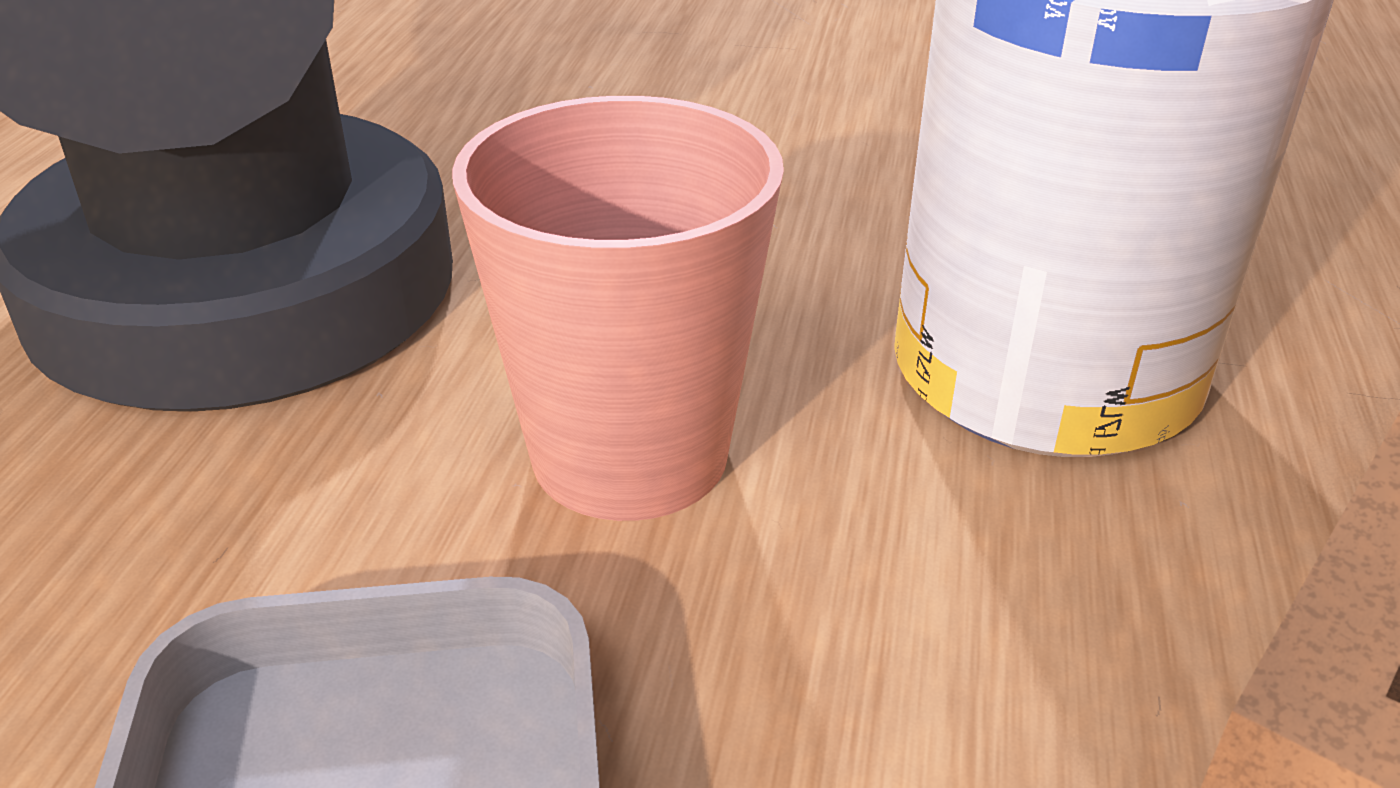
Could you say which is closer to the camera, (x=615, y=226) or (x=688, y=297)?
(x=688, y=297)

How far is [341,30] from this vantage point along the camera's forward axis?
1.854ft

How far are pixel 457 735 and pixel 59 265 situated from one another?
0.18 meters

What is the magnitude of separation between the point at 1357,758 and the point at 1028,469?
0.22 meters

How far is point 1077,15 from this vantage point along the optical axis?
25.6cm

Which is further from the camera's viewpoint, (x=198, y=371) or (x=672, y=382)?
(x=198, y=371)

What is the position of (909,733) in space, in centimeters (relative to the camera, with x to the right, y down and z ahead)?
(4.3, 7.0, 25.7)

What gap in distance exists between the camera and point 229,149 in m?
0.32

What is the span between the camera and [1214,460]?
0.33m

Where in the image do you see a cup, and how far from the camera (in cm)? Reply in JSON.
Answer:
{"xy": [622, 313], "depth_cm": 26.0}

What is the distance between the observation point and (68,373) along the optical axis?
1.106 feet

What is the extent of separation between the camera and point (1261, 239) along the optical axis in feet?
1.37

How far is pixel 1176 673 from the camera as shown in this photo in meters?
0.27

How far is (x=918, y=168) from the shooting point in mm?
318

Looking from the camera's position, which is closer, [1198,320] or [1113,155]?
[1113,155]

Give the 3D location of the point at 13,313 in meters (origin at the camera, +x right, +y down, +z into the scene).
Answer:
(-0.188, -0.022, 0.341)

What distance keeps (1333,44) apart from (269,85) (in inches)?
18.64

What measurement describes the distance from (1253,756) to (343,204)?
12.07 inches
